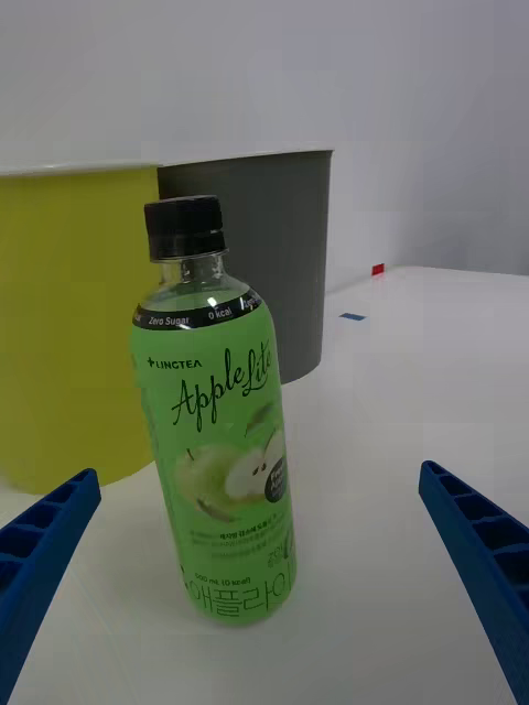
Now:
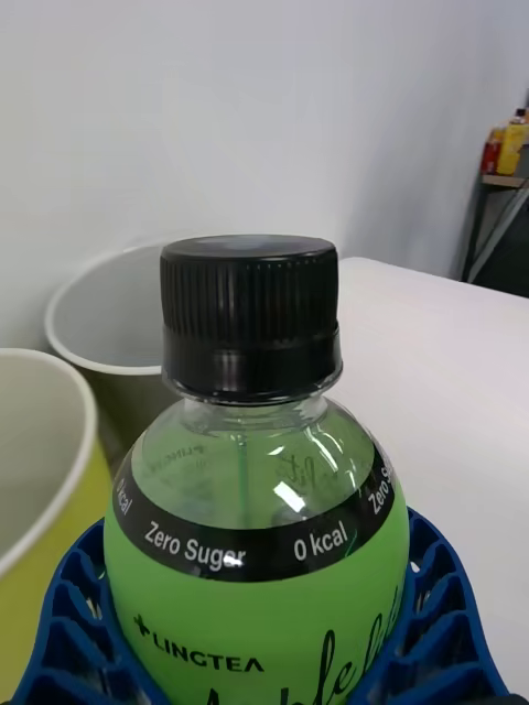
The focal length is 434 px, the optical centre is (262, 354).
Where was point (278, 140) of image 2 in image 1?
[344, 129]
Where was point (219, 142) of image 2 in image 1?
[295, 113]
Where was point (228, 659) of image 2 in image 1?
moved
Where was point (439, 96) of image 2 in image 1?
[496, 146]
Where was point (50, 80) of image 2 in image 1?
[177, 26]
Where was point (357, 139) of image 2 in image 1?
[417, 155]
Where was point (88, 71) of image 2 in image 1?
[203, 28]
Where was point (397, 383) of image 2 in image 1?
[453, 324]
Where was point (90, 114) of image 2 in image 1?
[200, 57]
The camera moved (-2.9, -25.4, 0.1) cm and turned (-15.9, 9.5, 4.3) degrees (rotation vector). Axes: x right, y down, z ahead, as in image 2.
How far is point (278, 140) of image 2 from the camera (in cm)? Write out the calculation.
In image 1: (344, 129)
Lens distortion: small
Corrected for the turn = (344, 129) rotated by (15.9, -9.5, -4.3) degrees = (255, -53)
Parallax in y = -53 − 140 = -193 px
Pixels from centre = -53 − 354 = -407 px
Depth = (focal length × move down − pixels from centre × move ahead) ÷ parallax = (434 × (-25.4) − (-407) × 0.1) ÷ (-193) = (-11023.6 − (-40.7)) ÷ (-193) = -10982.9 ÷ (-193) = 56.9 cm
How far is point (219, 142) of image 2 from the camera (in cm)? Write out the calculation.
In image 1: (295, 113)
Lens distortion: small
Corrected for the turn = (295, 113) rotated by (15.9, -9.5, -4.3) degrees = (194, -81)
Parallax in y = -81 − 142 = -223 px
Pixels from centre = -81 − 354 = -435 px
Depth = (focal length × move down − pixels from centre × move ahead) ÷ parallax = (434 × (-25.4) − (-435) × 0.1) ÷ (-223) = (-11023.6 − (-43.5)) ÷ (-223) = -10980.1 ÷ (-223) = 49.2 cm
